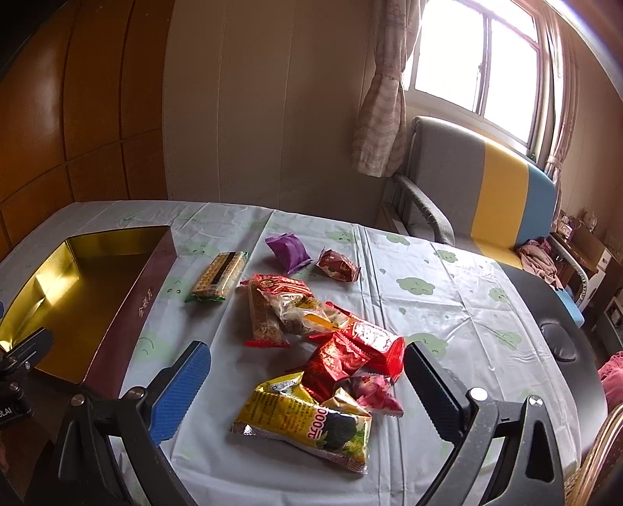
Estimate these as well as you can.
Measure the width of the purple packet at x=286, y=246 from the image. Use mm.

42 millimeters

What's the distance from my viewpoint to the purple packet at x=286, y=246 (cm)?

34.3 centimeters

